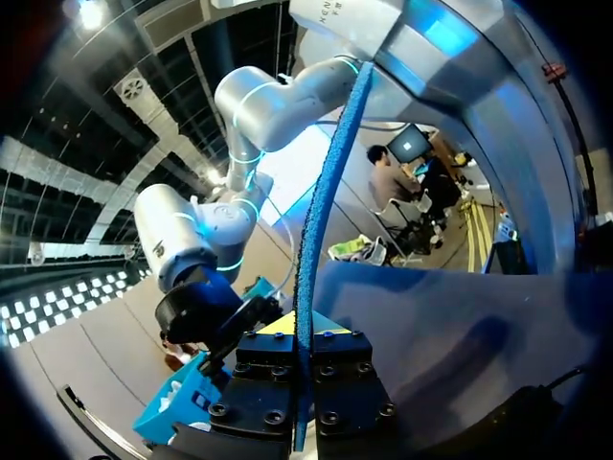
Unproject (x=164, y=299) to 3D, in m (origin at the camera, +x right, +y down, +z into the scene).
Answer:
(-0.121, 0.056, 0.138)

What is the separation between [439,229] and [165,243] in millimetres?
2031

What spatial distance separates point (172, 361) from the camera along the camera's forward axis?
155.4 cm

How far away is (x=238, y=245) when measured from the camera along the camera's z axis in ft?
1.190

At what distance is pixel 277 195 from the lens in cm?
196.0

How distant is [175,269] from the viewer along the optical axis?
0.203 metres

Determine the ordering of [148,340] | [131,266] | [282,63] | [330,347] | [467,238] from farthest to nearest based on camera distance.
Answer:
[131,266]
[282,63]
[148,340]
[467,238]
[330,347]

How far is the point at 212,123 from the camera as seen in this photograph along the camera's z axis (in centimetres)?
424.5

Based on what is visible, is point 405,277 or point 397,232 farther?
point 397,232

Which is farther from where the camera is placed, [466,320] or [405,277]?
[405,277]

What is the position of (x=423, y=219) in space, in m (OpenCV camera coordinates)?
(1.175, -0.147, 1.754)

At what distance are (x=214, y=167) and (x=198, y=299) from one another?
20.049 ft

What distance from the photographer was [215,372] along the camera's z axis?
0.177 meters

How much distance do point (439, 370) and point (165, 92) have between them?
194.63 inches

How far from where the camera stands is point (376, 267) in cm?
55.5

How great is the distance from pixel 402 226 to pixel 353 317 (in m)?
1.690

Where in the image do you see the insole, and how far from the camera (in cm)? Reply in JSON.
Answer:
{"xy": [322, 219], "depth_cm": 7.8}

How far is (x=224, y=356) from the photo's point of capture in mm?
190
